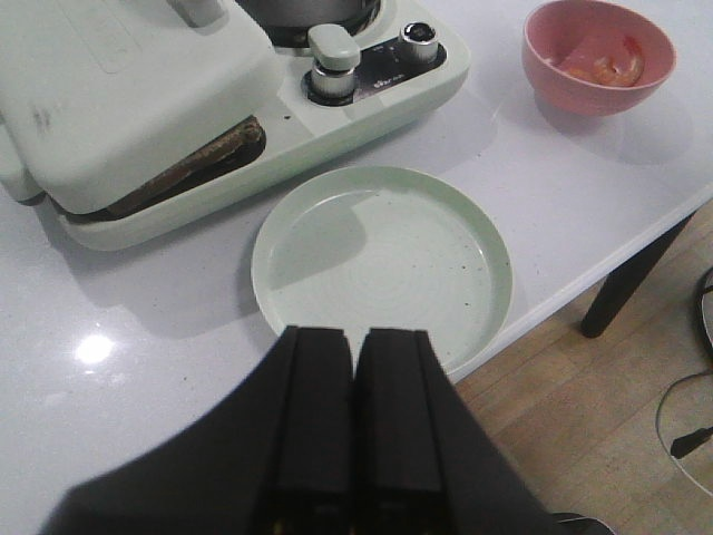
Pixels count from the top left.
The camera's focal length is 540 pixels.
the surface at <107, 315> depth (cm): 37.4
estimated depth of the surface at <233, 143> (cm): 36.4
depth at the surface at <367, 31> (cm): 48.0
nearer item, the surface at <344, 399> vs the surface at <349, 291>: surface at <344, 399>
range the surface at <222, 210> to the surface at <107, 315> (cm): 11.3
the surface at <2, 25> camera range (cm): 37.8
